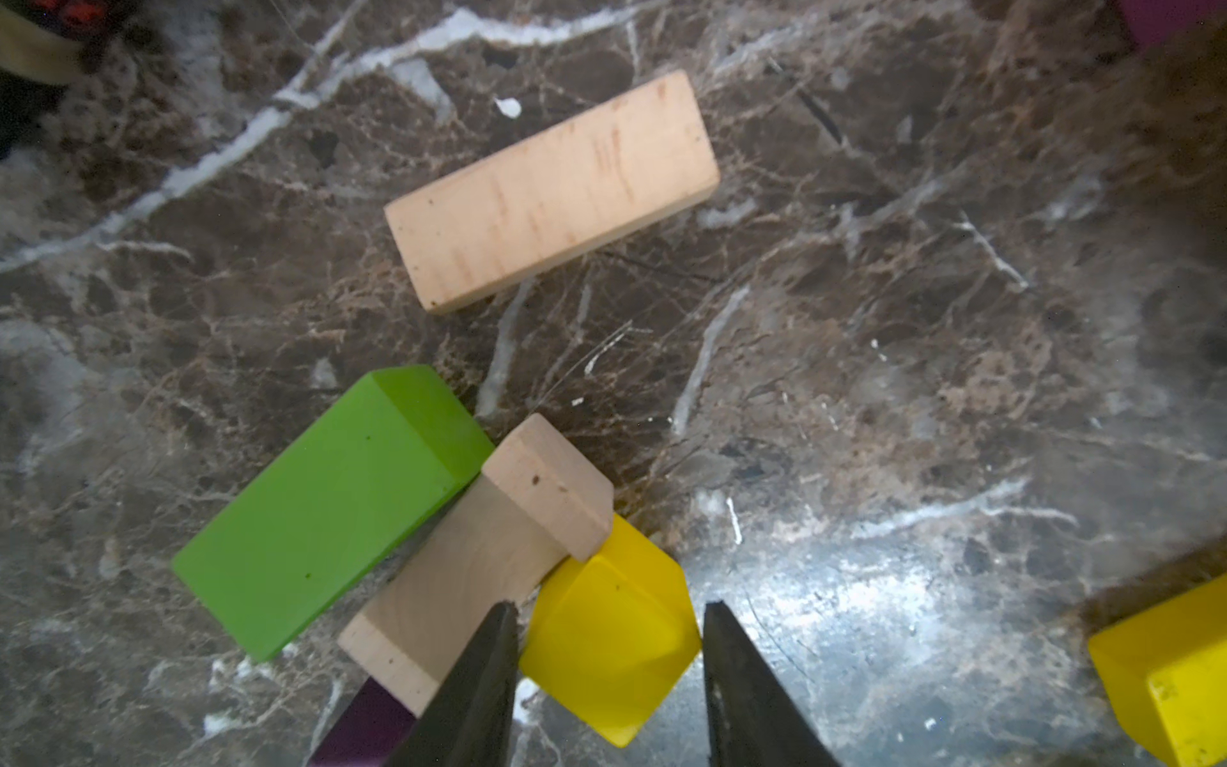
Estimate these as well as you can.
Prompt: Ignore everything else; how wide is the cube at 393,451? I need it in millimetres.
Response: 29

